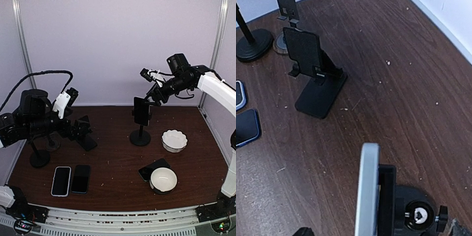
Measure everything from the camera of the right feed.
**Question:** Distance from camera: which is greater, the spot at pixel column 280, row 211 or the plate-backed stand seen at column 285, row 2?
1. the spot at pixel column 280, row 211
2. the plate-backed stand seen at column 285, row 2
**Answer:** 2.

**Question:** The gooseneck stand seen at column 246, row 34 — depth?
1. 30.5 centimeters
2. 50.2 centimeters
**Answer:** 2.

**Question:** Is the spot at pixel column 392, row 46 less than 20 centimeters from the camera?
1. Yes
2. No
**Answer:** 2.

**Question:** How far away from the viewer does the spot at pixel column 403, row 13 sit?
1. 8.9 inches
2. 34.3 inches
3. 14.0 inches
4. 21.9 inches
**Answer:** 4.

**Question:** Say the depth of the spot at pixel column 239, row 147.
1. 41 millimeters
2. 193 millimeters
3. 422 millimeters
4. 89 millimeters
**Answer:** 3.

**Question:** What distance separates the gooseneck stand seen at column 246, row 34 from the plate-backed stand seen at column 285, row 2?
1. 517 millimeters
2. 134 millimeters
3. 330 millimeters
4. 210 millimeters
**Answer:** 2.

